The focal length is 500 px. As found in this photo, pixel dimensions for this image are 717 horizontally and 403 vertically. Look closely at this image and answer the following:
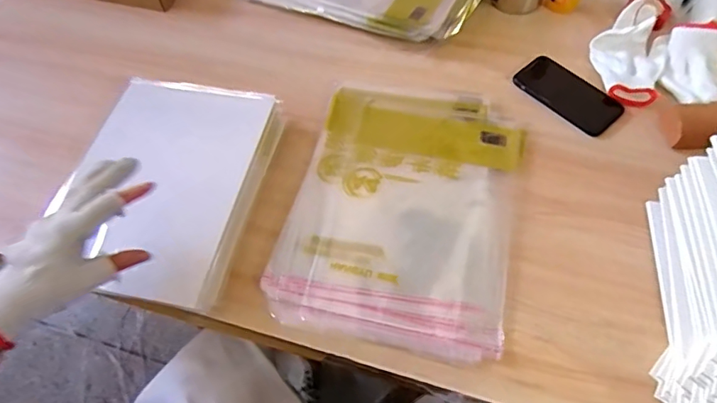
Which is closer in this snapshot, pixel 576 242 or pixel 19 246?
pixel 19 246

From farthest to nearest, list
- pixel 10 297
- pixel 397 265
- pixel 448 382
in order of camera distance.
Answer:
1. pixel 397 265
2. pixel 448 382
3. pixel 10 297

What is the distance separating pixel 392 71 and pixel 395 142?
0.126 meters

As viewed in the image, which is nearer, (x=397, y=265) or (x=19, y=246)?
(x=19, y=246)

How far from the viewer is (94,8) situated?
831 millimetres

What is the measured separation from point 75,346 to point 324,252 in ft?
3.372

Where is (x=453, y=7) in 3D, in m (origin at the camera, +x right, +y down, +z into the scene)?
(0.146, -0.299, 0.773)

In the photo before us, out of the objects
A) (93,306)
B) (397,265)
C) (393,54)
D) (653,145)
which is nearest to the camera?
(397,265)

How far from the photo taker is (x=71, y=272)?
16.57 inches

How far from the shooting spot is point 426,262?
0.586 m

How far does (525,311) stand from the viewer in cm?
56.4

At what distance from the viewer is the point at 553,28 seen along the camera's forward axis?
0.800 m

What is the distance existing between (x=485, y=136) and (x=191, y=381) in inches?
19.19

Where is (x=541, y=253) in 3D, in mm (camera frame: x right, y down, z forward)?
(218, 62, 598)

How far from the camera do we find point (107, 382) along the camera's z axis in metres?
1.251

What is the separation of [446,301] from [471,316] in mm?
31

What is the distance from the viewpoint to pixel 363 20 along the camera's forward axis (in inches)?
30.57

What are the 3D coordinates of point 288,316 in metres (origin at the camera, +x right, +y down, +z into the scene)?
(-0.077, 0.126, 0.553)

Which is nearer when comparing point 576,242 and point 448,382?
point 448,382

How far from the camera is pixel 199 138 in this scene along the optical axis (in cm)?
59.5

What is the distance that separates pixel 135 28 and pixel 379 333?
24.71 inches

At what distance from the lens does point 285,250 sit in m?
0.591

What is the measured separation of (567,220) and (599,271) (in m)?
0.071
